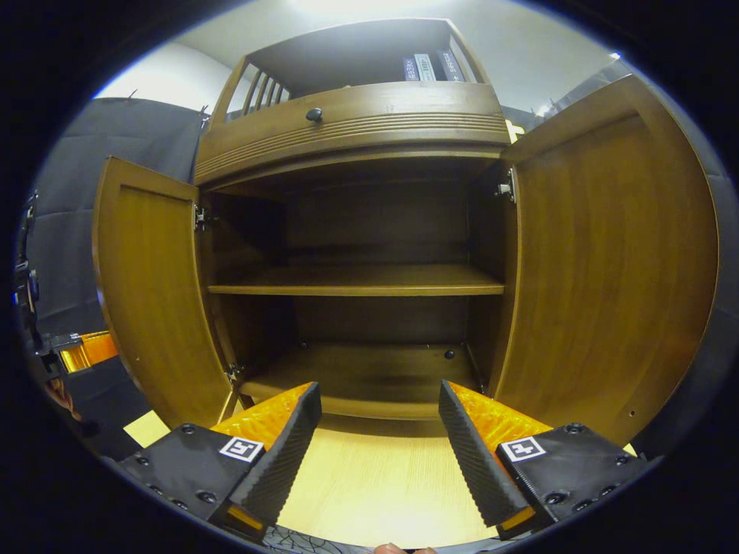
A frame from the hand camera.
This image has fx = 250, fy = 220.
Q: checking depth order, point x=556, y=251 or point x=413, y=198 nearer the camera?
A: Point x=556, y=251.
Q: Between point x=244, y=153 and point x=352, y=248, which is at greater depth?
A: Point x=352, y=248.
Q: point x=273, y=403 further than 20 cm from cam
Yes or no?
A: No.
